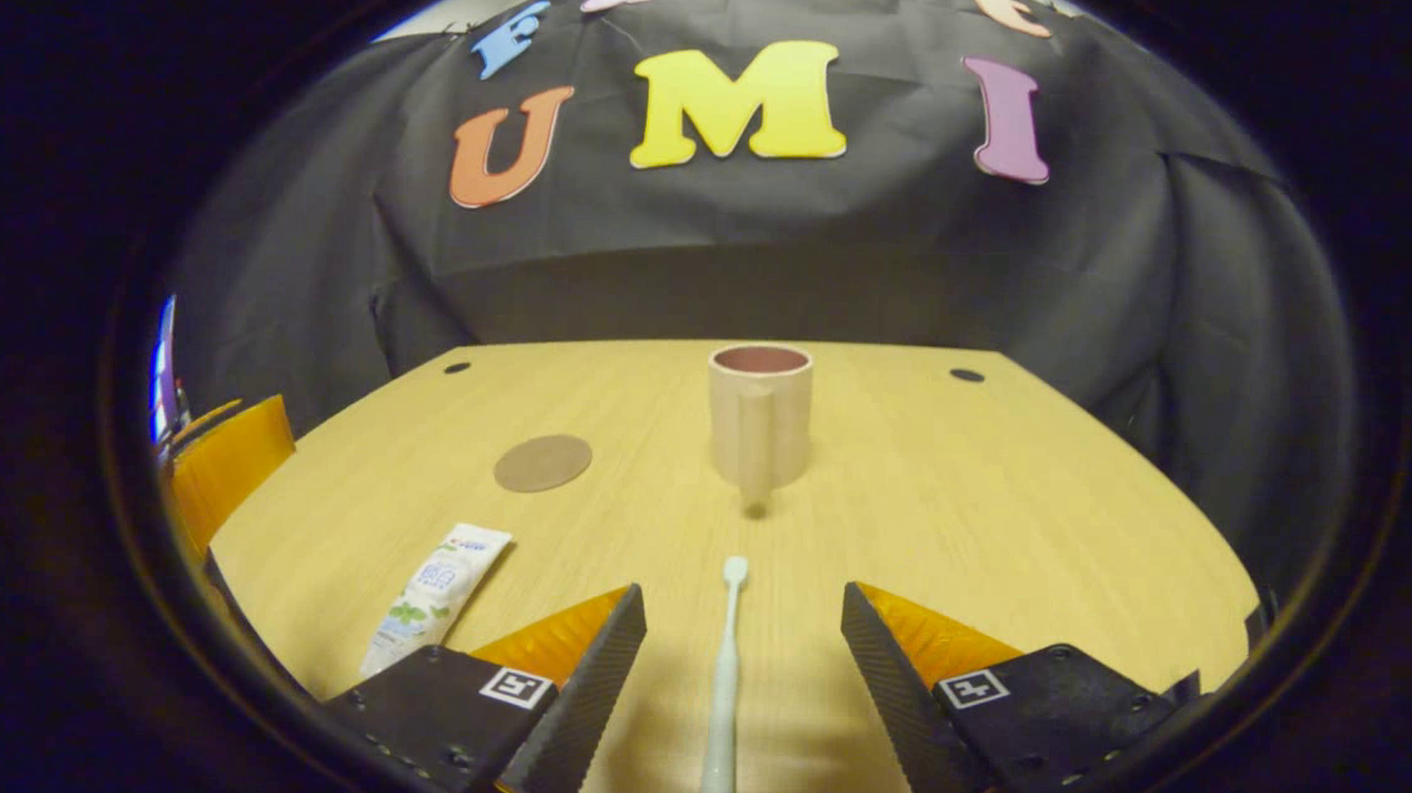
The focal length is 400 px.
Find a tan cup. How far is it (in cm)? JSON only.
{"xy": [767, 425], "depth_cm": 25.4}
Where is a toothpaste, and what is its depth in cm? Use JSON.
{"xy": [449, 579], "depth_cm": 16.4}
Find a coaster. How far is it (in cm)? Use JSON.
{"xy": [539, 466], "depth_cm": 32.1}
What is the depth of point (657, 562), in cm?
22.9
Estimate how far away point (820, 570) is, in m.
0.23
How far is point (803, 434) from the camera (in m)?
0.31
